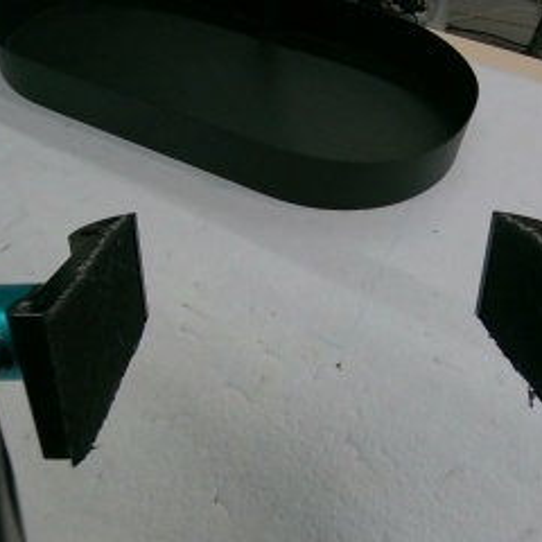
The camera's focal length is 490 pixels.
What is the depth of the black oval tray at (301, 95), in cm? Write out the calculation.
Actual size: about 23.3 cm
Edge pixels: (44, 103), (475, 103)
Apparent size = 475 - 44 = 431 px
Depth = focal length * actual size / apparent size = 490 * 23.3 / 431 = 26.5 cm
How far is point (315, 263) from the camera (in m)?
0.215
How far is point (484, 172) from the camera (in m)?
0.263
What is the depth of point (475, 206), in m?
0.245
